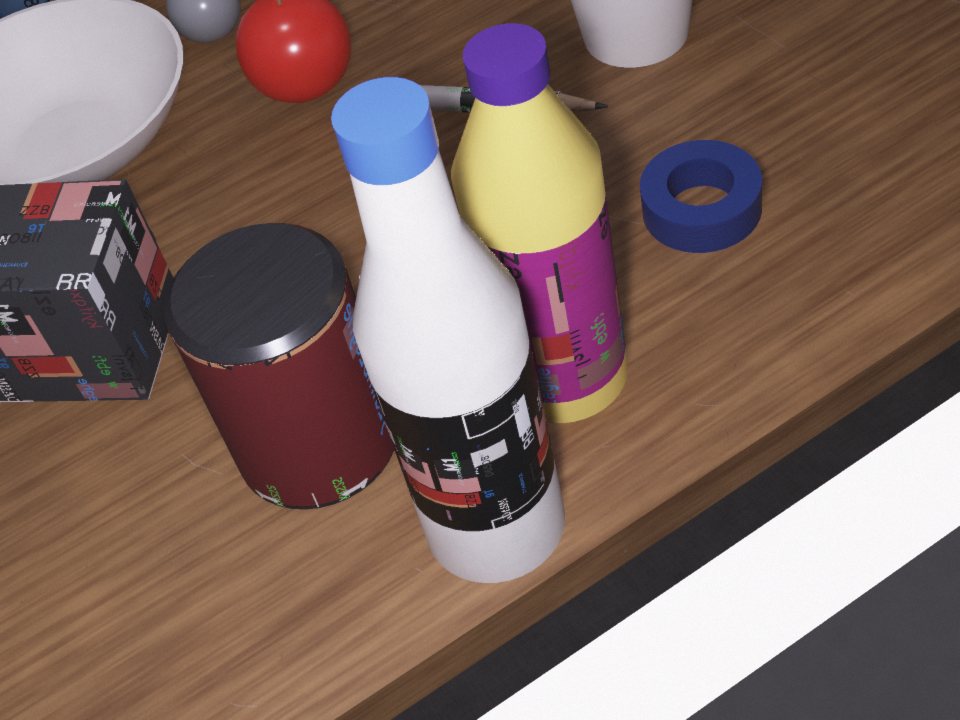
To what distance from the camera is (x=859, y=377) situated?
0.638 metres

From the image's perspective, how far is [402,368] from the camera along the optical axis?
1.614ft

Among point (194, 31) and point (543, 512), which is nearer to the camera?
point (543, 512)

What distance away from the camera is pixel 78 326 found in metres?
0.649

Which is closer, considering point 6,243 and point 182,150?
point 6,243

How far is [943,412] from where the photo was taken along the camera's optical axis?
0.842 ft

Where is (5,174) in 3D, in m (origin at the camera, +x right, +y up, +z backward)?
(-0.263, 0.103, -0.804)

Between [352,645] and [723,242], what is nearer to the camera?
[352,645]

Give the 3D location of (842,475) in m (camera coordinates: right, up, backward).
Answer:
(0.063, -0.020, -0.252)

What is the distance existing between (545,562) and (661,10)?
312mm

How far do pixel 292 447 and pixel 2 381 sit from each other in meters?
0.179

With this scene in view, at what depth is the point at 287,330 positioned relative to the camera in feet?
1.814

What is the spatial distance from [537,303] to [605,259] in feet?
0.108

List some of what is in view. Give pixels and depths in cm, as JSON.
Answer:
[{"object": "bottle", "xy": [543, 218], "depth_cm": 54.3}]

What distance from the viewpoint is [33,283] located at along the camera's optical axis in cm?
63.3

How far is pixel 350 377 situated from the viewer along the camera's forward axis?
58.7cm

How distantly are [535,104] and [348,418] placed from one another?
156 millimetres

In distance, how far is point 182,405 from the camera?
2.243 feet
